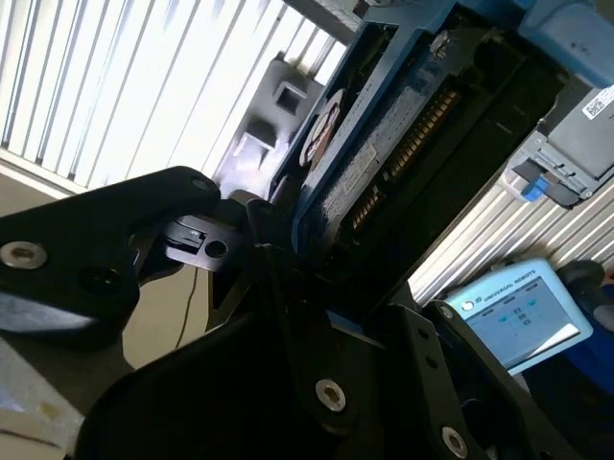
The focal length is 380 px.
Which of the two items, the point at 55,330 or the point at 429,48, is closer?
the point at 55,330

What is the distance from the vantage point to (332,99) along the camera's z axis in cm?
16.7

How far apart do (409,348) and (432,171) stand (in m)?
0.043

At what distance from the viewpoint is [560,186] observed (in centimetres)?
33.1

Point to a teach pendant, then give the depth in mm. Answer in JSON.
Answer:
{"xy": [519, 312], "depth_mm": 572}

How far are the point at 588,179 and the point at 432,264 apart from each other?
0.893 ft

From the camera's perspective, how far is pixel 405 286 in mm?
121

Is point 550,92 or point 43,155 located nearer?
point 550,92

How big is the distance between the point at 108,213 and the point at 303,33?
386 mm

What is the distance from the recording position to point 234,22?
40.1 cm

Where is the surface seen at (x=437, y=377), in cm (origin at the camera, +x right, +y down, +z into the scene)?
(3.0, 3.4, 8.5)

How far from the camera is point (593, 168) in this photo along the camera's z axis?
309 mm

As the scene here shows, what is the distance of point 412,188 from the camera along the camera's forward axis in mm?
94

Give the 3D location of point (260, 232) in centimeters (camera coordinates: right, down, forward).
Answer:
(-1.3, 0.1, 11.1)

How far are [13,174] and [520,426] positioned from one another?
609 millimetres

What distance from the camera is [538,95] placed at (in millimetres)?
80

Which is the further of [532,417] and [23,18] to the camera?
[23,18]

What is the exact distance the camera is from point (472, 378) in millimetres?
104

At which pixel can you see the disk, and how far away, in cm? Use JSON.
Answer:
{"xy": [384, 144], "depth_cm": 10.2}
